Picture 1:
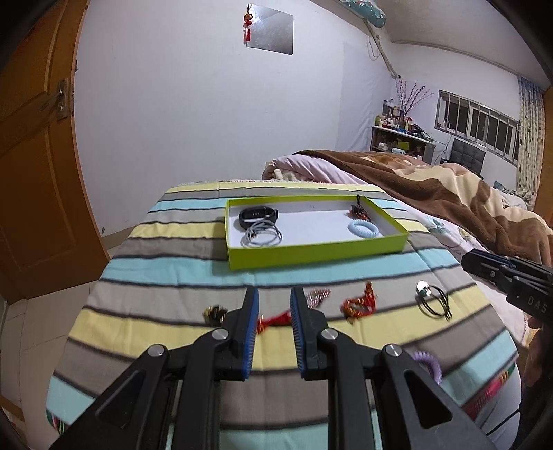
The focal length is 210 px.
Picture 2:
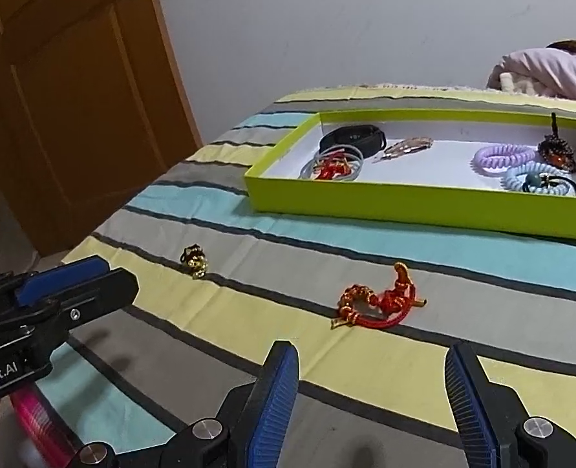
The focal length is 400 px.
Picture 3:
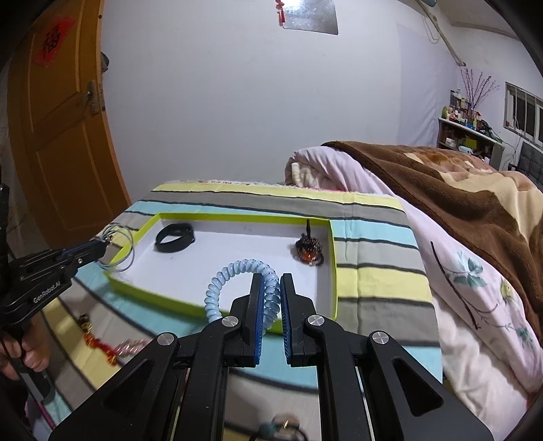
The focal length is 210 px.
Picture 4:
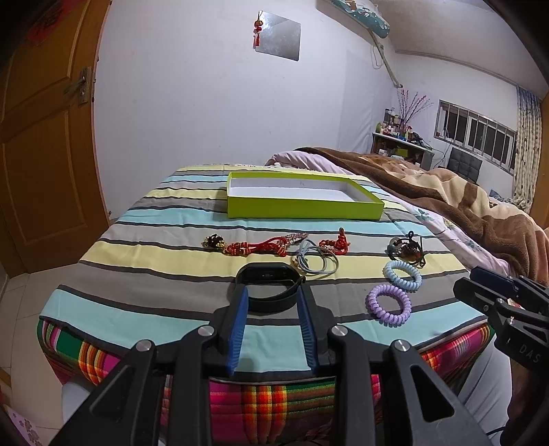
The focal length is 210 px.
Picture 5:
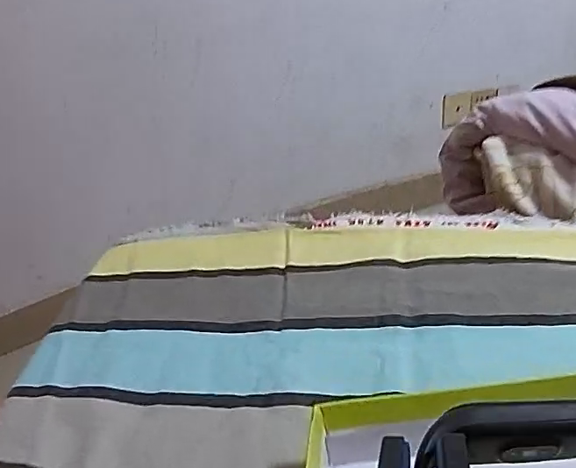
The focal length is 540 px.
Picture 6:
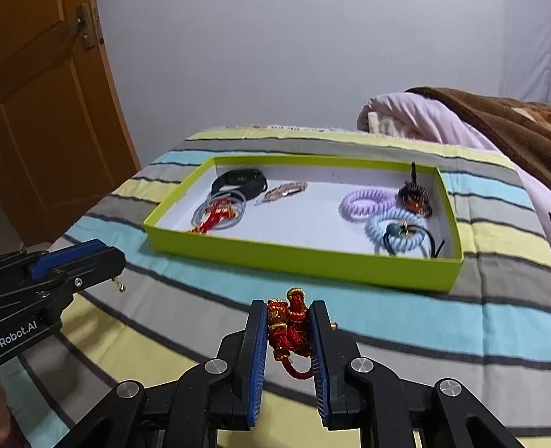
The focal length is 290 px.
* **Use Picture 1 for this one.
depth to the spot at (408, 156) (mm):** 1389
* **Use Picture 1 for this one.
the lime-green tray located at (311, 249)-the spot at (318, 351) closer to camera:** spot at (318, 351)
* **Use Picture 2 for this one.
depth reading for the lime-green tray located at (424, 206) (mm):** 258
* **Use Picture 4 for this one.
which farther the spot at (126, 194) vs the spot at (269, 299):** spot at (126, 194)
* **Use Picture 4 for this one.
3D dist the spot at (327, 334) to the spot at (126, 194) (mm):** 1452
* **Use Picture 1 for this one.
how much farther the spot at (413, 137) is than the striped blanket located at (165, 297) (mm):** 1541
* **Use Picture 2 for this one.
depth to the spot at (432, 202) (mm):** 253
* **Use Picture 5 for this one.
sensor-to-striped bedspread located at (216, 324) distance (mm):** 282
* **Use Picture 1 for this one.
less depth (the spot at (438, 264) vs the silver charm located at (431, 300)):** silver charm located at (431, 300)
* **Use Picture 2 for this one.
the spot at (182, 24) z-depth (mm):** 1272
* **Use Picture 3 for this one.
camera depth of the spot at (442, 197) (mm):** 417
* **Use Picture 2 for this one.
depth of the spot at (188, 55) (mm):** 1345
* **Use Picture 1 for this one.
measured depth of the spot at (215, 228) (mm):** 338
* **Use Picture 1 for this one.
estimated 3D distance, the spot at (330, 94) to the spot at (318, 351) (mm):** 2019
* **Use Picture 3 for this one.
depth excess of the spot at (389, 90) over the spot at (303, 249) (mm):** 924
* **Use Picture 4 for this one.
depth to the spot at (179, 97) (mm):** 1007
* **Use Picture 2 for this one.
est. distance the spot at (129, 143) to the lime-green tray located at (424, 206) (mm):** 1172
